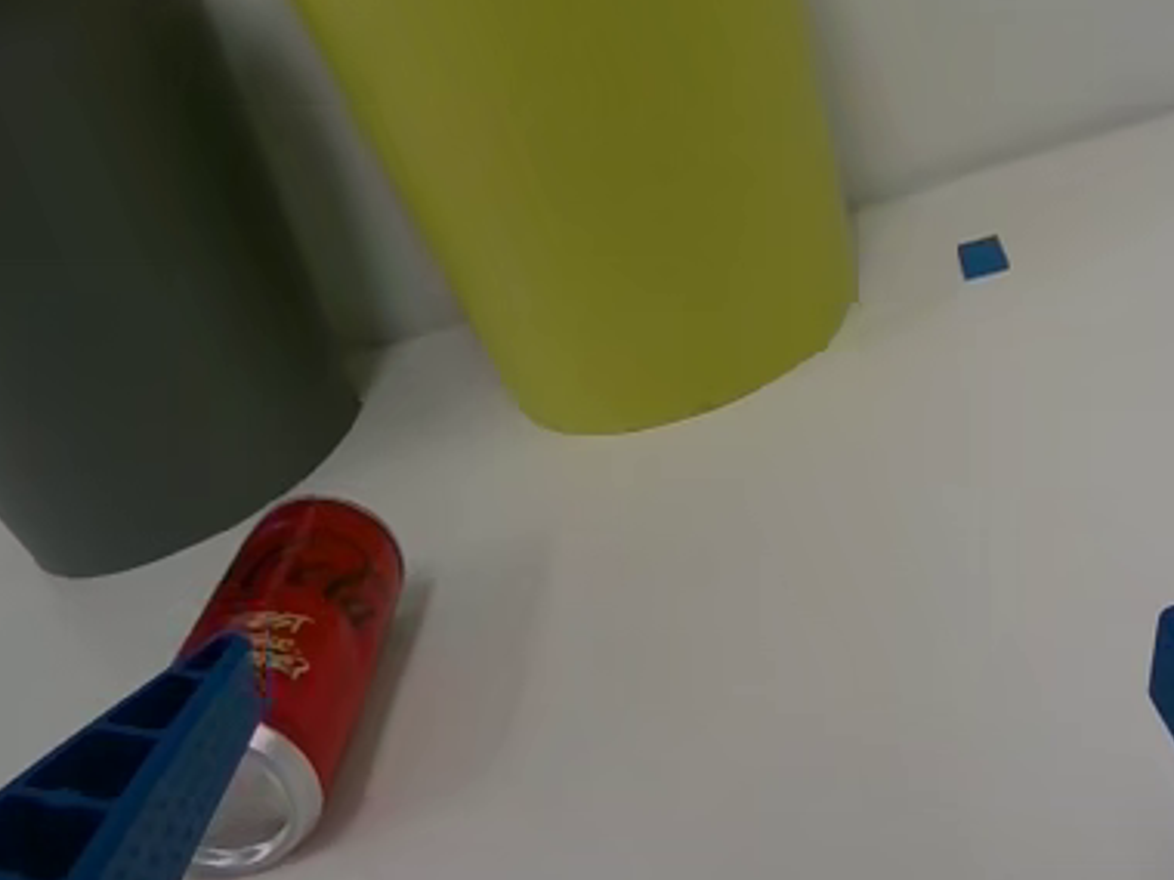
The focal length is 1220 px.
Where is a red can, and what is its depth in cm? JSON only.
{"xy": [295, 649], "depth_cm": 32.6}
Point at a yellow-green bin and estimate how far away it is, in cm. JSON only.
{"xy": [591, 115], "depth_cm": 41.5}
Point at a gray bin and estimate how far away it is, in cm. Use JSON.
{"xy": [128, 245], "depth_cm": 46.9}
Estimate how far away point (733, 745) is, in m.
0.305
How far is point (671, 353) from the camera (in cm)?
45.7
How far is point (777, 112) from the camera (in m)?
0.451
